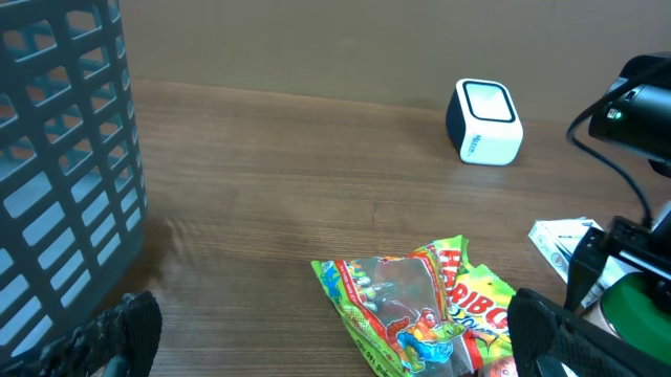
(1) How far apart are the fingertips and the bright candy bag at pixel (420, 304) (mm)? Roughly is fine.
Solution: About 195 mm from the bright candy bag at pixel (420, 304).
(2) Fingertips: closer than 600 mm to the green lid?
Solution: yes
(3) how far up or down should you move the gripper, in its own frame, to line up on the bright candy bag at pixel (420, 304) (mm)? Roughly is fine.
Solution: In the gripper's frame, the vertical correction needed to align with the bright candy bag at pixel (420, 304) is 128 mm down.
